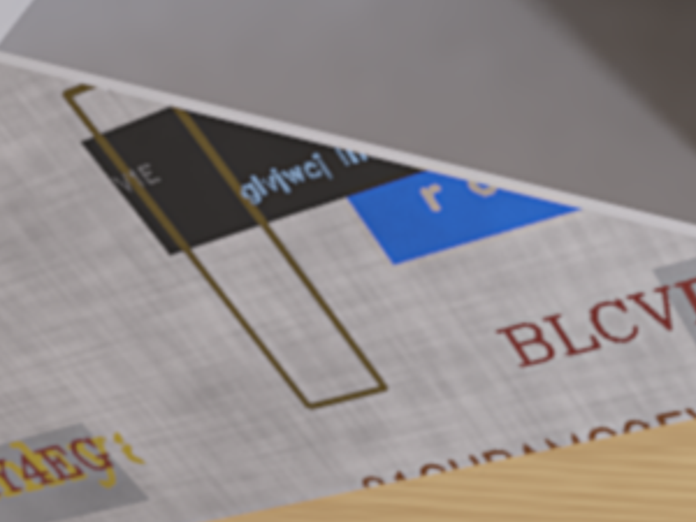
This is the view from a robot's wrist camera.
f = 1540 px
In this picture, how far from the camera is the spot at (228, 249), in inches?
18.8
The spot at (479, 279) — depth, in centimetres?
45.8
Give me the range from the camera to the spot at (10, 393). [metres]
0.554
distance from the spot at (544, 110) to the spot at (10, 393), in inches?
11.3
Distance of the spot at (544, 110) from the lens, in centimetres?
33.3
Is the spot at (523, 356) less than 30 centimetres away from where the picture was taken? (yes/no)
No
